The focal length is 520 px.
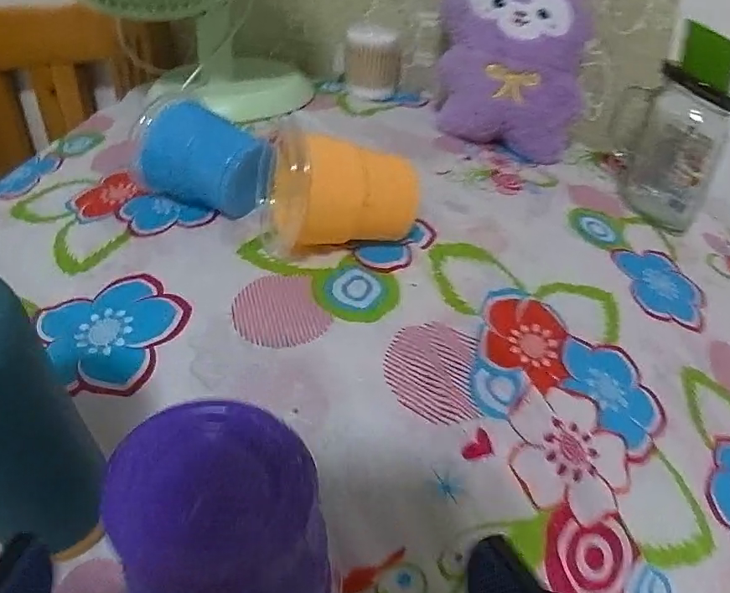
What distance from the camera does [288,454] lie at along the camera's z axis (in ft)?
0.378

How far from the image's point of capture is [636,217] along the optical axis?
1.356 feet

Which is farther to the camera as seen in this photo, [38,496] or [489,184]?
[489,184]

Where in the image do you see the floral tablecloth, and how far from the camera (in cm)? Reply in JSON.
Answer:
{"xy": [515, 291], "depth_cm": 30.3}

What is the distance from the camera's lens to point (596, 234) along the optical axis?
374 mm

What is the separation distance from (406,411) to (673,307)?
23.0cm

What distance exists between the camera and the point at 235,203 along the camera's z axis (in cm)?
31.6

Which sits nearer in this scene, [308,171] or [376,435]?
[376,435]

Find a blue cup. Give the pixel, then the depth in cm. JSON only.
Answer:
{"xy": [201, 157], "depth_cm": 29.9}

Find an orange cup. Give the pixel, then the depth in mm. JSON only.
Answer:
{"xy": [344, 190], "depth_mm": 272}

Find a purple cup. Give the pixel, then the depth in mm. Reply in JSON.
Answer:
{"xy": [218, 533], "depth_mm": 98}

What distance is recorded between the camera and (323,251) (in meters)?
0.308

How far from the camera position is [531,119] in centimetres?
42.6

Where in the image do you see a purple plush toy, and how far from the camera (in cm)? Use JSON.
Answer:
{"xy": [511, 39], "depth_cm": 40.0}

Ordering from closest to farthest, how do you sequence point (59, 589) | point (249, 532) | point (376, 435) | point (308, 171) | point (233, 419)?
point (249, 532)
point (233, 419)
point (59, 589)
point (376, 435)
point (308, 171)

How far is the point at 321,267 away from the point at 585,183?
0.291 m

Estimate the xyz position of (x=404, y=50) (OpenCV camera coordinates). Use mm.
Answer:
(54, -272, 524)

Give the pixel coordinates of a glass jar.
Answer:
(675, 152)

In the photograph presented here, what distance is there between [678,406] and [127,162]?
1.402ft

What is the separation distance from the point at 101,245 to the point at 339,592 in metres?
0.252

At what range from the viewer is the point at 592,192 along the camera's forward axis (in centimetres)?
42.9

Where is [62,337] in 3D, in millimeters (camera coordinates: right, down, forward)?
(-156, 17, 234)

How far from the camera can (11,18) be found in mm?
527
